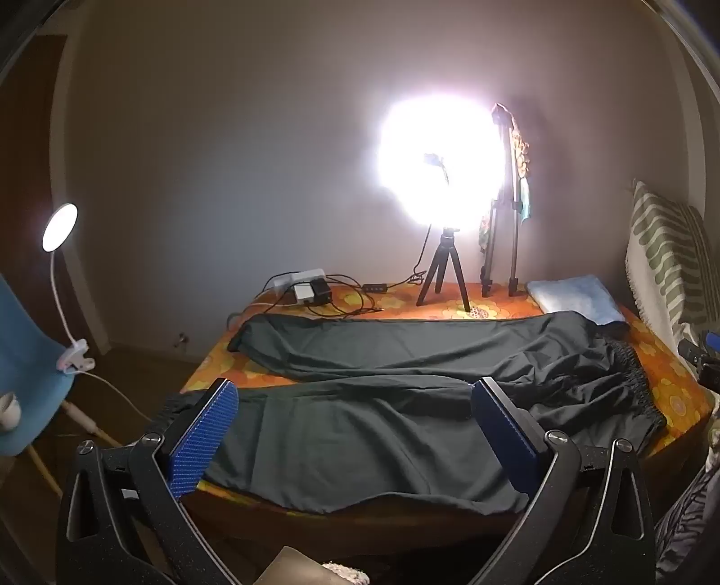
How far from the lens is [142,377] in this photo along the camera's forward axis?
89.0 centimetres

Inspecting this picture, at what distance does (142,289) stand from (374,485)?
1.113 meters

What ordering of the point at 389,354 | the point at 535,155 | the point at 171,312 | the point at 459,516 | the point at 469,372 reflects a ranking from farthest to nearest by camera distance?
the point at 171,312 → the point at 535,155 → the point at 389,354 → the point at 469,372 → the point at 459,516

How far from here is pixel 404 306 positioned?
0.639 metres

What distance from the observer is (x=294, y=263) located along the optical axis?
0.760 m

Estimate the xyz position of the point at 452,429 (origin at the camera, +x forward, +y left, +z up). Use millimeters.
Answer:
(320, -127, -172)

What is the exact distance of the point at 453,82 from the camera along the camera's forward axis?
495 mm

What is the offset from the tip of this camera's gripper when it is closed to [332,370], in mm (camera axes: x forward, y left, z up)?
(307, 37, -81)

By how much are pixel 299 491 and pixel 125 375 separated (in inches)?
45.81

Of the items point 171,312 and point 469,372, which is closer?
point 469,372

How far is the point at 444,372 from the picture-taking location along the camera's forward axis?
388 mm

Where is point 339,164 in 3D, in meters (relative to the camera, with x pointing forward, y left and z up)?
(0.626, 0.041, 0.331)

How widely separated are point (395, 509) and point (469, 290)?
0.588 metres

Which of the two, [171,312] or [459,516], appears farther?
[171,312]

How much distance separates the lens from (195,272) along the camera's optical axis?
0.812 metres

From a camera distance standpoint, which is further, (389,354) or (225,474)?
(389,354)

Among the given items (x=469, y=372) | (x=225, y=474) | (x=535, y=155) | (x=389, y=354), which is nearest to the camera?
(x=225, y=474)

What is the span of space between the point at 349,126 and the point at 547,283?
25.69 inches

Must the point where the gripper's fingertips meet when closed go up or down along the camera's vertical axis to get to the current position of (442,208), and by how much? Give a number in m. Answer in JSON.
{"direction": "up", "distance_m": 0.225}

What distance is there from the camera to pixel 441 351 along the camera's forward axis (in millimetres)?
469

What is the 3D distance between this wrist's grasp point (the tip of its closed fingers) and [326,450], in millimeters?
241

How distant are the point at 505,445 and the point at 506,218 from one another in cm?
67.8

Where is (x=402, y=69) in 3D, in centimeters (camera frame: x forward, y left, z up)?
(49.6, -11.4, 55.8)

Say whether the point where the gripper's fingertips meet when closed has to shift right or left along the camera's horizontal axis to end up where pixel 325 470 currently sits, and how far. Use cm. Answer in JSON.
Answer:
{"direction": "left", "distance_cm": 3.5}

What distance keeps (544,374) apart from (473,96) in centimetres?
63.8

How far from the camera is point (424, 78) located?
1.646ft

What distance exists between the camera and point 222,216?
2.355 ft
